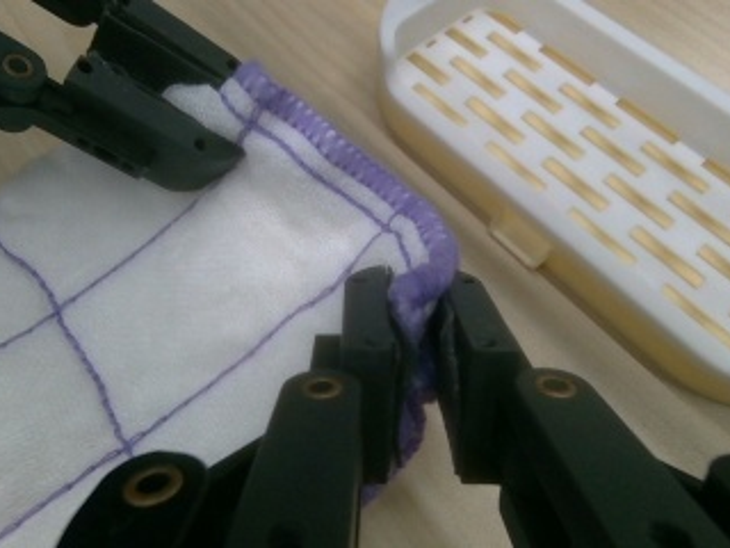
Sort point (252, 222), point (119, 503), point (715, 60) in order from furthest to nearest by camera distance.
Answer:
1. point (715, 60)
2. point (252, 222)
3. point (119, 503)

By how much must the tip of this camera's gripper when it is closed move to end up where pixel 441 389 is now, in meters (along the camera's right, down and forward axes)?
(0.005, 0.014, -0.024)

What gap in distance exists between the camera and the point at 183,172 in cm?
11.3

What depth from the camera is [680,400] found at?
13.3 cm

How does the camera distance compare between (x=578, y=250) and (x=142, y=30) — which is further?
(x=578, y=250)

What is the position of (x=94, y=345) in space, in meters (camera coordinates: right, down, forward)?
(-0.067, 0.018, 0.122)

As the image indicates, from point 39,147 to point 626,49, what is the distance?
0.194 m

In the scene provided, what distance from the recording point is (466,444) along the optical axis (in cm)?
7.6

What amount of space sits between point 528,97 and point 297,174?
8.3cm

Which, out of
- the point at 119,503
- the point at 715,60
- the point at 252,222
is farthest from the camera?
the point at 715,60

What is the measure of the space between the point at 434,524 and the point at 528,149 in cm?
10.9

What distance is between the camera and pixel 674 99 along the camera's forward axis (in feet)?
0.489

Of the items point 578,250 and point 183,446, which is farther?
point 578,250

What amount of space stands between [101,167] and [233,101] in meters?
0.063

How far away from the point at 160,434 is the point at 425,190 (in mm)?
103

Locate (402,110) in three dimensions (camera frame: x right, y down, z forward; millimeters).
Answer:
(12, -51, 156)

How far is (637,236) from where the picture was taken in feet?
0.455

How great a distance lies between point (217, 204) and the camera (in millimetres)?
137

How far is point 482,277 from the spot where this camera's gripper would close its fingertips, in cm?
4.4

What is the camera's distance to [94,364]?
0.388 ft

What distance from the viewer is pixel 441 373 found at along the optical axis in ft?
0.288

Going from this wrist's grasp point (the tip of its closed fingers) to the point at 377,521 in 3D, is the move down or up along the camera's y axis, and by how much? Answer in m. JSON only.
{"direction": "down", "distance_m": 0.055}

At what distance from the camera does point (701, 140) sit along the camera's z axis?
0.489 ft

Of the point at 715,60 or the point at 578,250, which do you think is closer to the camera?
the point at 578,250

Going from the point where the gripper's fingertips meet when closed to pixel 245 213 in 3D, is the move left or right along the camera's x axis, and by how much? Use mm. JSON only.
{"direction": "left", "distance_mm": 40}

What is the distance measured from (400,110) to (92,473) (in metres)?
0.128

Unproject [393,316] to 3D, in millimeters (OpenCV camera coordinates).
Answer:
(5, 7, 87)
